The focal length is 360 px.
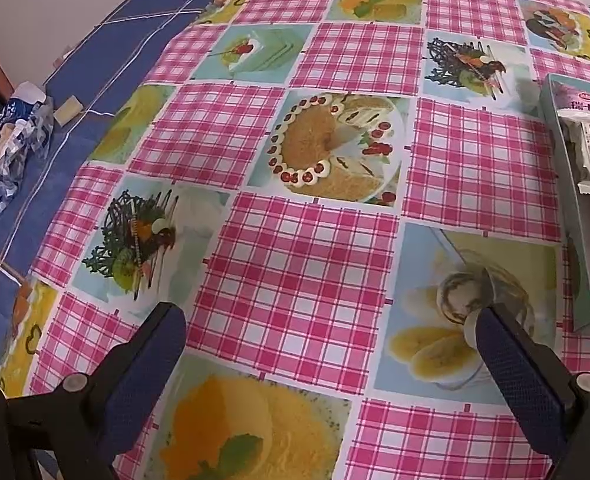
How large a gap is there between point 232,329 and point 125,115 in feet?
0.879

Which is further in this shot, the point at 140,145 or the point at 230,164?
the point at 140,145

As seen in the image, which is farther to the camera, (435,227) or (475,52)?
(475,52)

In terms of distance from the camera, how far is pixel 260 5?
412 millimetres

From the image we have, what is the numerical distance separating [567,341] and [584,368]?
0.023 meters

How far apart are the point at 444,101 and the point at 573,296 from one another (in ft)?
0.639

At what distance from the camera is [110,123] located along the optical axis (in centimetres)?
34.9

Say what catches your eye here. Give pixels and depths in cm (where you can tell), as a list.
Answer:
- crumpled blue-and-white wrapper (9, 138)
- pink checked cloth (294, 265): 23.9 cm

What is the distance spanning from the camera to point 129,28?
1.542ft

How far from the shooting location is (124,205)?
11.43 inches

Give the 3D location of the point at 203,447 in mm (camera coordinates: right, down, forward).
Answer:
(-59, 129, 193)

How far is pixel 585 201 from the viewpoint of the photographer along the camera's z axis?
20.8 centimetres

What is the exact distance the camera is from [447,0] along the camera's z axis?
34.6 cm

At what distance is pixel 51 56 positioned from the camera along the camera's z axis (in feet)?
2.565

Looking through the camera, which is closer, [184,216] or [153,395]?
[153,395]

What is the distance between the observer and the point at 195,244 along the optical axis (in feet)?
0.851

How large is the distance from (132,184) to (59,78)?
1.112 feet

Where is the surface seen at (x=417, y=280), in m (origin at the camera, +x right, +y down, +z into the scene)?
(0.077, 0.026, 0.219)
